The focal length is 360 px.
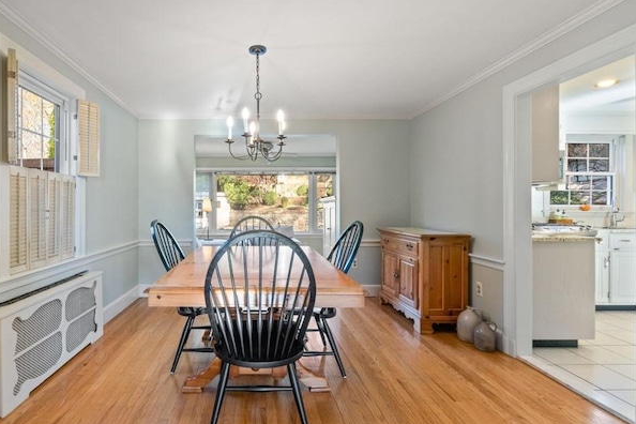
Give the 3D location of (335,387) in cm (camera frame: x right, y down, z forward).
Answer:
(11, 110, 228)

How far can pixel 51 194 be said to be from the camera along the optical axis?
260 centimetres

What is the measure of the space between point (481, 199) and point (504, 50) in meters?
1.23

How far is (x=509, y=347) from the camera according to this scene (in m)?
2.87

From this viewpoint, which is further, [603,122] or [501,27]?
[603,122]

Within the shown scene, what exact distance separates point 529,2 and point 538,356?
2490 millimetres

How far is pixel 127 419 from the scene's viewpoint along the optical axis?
6.28 ft

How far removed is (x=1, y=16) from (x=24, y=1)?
194 millimetres

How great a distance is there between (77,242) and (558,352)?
13.2 feet

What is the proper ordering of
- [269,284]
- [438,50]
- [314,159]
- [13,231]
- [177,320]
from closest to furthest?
[269,284], [13,231], [438,50], [177,320], [314,159]

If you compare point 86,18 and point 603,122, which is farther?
point 603,122

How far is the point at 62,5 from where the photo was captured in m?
2.07

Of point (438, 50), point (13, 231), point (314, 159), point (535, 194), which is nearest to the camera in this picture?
point (13, 231)

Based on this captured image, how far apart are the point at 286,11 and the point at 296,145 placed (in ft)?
15.7

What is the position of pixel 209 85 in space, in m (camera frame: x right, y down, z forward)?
(-1.05, -1.23, 3.46)

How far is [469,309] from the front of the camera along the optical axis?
3213 mm

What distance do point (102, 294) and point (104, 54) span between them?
2.11 m

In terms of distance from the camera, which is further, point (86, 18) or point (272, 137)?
point (272, 137)

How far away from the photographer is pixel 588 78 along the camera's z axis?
11.3 ft

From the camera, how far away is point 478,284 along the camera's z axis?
3.29 metres

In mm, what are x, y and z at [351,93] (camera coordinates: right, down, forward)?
(357, -1257, 3826)

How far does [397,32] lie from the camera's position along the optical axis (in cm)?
245

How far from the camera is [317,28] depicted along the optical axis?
2368 mm
